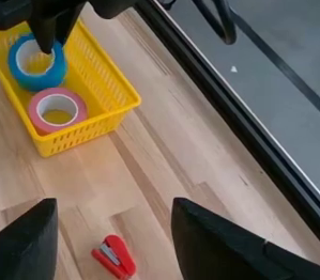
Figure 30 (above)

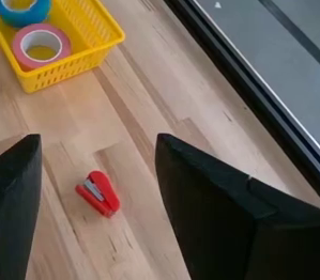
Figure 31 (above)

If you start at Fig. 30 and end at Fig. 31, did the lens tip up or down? Down
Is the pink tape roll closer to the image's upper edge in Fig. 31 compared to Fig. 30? Yes
